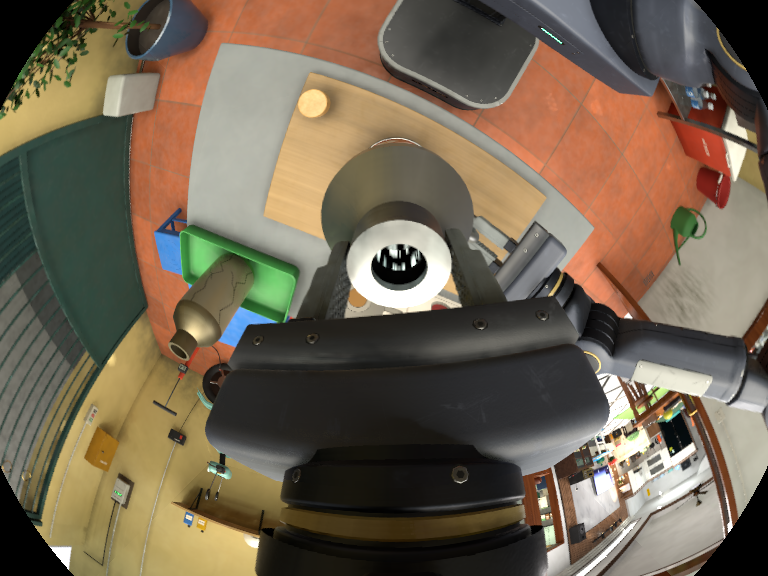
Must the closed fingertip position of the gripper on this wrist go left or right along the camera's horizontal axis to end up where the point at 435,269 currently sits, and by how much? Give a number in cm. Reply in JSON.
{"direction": "right", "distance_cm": 2.0}

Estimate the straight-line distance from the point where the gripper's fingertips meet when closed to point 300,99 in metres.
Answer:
0.260

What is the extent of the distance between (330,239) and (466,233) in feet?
0.347

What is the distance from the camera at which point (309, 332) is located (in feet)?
0.255

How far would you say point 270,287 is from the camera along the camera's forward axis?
0.496 meters

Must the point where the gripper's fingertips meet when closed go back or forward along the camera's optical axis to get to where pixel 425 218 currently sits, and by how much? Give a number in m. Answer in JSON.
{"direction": "back", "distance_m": 0.026}

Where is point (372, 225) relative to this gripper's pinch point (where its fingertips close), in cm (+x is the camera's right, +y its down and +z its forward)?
(-1.5, -0.7, -3.3)

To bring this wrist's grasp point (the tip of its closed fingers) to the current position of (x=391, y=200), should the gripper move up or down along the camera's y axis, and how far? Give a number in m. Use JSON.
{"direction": "up", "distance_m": 0.027}

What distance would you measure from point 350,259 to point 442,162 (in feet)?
0.308

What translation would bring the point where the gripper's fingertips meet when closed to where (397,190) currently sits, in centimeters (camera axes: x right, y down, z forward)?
(-0.1, -3.4, -1.2)

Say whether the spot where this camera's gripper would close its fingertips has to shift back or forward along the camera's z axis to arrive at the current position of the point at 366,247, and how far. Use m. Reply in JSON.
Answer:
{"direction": "back", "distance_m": 0.026}

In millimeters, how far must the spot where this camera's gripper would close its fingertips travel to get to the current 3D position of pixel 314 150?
269

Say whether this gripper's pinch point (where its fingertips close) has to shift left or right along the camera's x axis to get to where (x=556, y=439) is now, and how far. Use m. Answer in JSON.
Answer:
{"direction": "right", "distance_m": 0.028}

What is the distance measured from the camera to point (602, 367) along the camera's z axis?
198 mm

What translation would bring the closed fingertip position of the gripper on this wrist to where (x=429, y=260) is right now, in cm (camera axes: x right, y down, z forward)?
(1.6, 1.0, -2.2)

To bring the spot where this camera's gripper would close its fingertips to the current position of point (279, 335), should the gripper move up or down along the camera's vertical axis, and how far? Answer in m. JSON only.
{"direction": "down", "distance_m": 0.041}

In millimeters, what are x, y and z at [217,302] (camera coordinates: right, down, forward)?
(-267, 23, 349)

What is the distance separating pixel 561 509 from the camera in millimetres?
2450

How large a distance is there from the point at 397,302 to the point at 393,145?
0.351 feet

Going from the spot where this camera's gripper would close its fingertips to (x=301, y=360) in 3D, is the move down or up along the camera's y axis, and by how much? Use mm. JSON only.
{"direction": "down", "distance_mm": 47}
